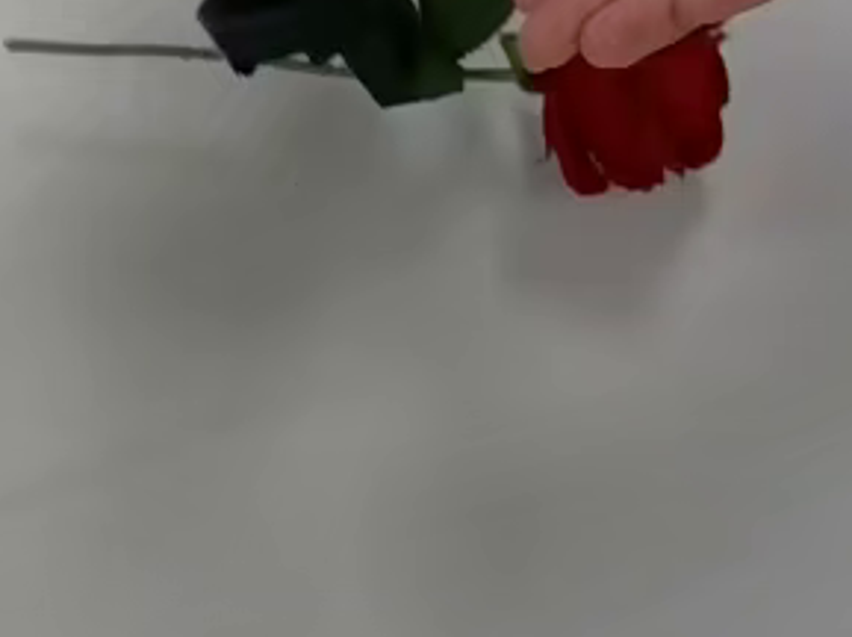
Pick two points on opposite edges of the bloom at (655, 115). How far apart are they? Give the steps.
Physical size ≈ 6.8 cm
Endpoints: (546, 140), (727, 99)
Apparent size = √((727 - 546)² + (140 - 99)²) = 186 px
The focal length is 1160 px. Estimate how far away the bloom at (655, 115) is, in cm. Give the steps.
Depth = focal length · physical size / apparent size = 1160 · 6.8 / 186 = 42.4 cm
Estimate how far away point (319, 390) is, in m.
0.441
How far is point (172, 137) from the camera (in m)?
0.524
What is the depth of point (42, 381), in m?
0.468
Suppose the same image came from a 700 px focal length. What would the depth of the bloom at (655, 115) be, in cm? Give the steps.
Depth = focal length · physical size / apparent size = 700 · 6.8 / 186 = 25.6 cm
